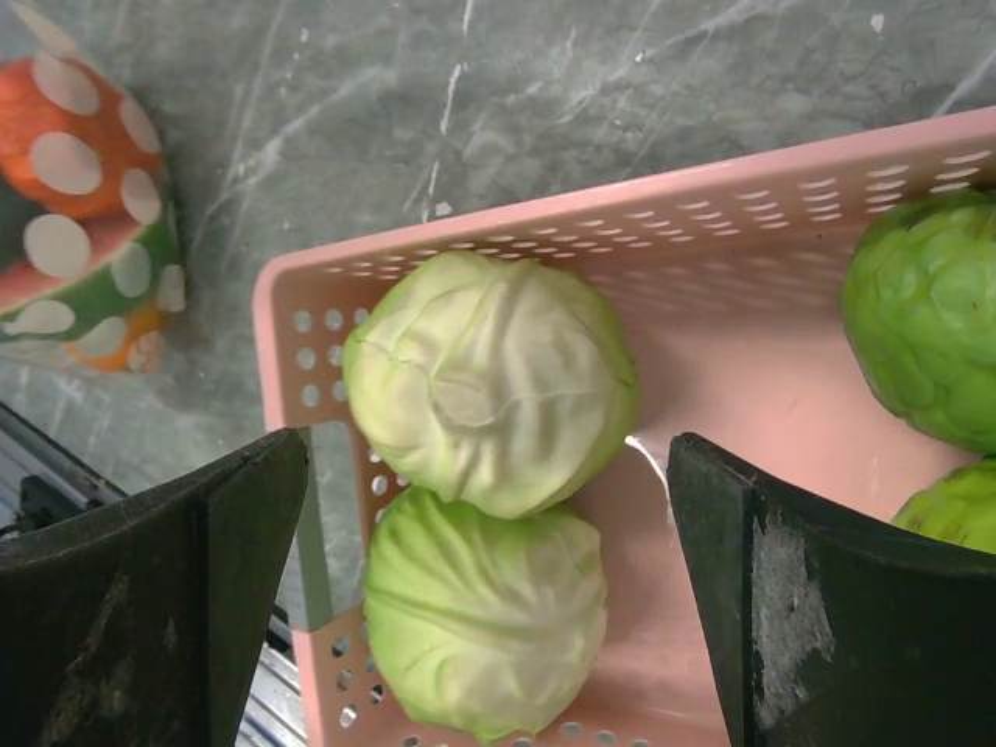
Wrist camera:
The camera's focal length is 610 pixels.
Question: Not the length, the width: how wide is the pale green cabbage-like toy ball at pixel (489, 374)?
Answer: 3.2 inches

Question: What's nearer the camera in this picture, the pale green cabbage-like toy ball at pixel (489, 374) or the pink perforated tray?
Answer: The pale green cabbage-like toy ball

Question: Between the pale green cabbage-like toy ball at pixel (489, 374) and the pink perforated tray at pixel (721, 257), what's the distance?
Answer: 4.3 inches

